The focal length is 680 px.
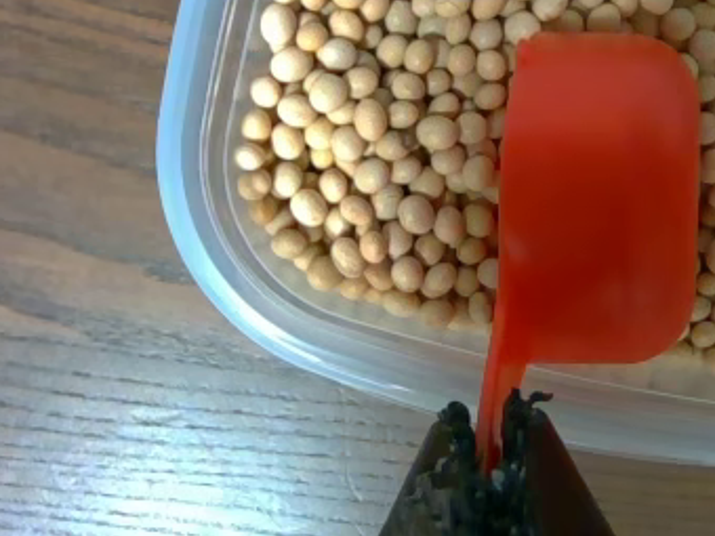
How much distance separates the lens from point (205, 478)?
203 millimetres

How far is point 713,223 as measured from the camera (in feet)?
0.433

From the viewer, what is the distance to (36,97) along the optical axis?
193 mm

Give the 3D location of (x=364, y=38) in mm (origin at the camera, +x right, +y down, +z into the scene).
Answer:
(2, -43, 127)

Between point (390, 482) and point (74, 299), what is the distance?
0.100 metres

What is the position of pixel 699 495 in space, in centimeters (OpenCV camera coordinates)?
(10.3, 6.9, 19.6)

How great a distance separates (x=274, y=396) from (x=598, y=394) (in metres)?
0.099

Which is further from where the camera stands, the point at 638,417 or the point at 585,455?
the point at 585,455

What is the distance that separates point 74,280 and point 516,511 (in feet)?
0.525

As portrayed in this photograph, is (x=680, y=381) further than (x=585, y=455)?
No

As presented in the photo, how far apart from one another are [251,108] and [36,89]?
0.096 m

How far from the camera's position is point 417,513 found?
0.073 meters

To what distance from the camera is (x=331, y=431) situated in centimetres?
19.9

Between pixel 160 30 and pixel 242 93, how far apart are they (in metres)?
0.081

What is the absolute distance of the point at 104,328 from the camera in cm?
19.9

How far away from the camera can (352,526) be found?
0.202 meters

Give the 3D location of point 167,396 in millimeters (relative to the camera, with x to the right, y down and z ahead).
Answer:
(-51, 35, 201)

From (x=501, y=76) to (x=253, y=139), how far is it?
0.047 metres

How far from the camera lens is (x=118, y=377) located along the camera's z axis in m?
0.201

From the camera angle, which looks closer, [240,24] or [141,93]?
[240,24]

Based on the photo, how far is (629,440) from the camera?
12.4cm
